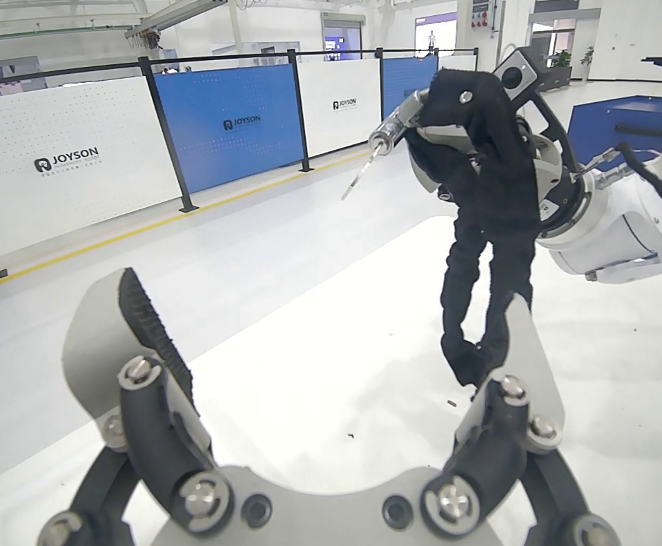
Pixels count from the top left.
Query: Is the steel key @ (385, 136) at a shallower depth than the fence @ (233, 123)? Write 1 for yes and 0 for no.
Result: 1
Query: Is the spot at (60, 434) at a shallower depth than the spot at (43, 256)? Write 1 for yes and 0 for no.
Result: 1
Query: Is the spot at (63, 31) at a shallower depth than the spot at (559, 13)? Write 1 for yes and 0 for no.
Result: 1
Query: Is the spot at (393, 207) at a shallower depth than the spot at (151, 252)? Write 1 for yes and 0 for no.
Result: 0
